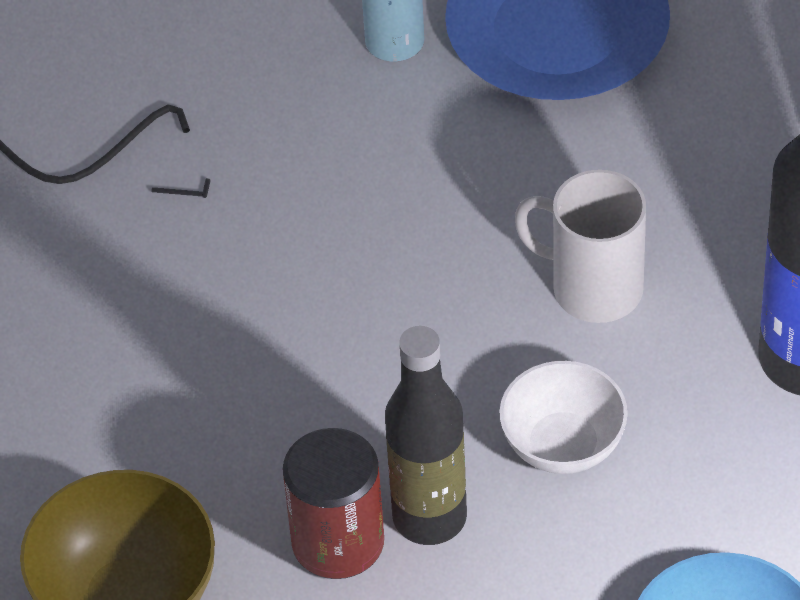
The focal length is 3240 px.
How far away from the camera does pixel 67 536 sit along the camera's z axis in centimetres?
255.9

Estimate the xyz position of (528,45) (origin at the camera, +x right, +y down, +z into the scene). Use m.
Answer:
(0.114, -0.227, 2.882)

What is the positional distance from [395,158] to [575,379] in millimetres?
301

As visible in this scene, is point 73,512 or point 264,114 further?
point 264,114

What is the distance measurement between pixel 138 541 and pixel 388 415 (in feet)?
0.811

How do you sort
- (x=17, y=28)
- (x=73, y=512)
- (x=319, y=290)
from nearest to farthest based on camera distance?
(x=73, y=512) < (x=319, y=290) < (x=17, y=28)

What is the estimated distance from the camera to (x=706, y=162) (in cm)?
279.7

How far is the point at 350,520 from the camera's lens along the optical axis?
2.488m

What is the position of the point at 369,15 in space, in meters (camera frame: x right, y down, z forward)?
(-0.027, -0.250, 2.841)

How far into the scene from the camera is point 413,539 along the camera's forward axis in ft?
8.428

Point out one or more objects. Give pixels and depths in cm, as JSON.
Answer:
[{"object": "hex key", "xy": [185, 192], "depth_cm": 279.5}, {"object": "bottle", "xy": [425, 445], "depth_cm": 246.0}]

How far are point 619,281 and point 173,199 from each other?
407 mm

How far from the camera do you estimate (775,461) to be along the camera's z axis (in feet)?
8.548

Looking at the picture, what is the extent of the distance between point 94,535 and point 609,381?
0.431m

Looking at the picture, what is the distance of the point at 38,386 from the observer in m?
2.680

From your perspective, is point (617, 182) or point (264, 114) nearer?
point (617, 182)

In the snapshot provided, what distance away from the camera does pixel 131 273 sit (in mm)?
2748

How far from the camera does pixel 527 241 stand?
8.871 feet
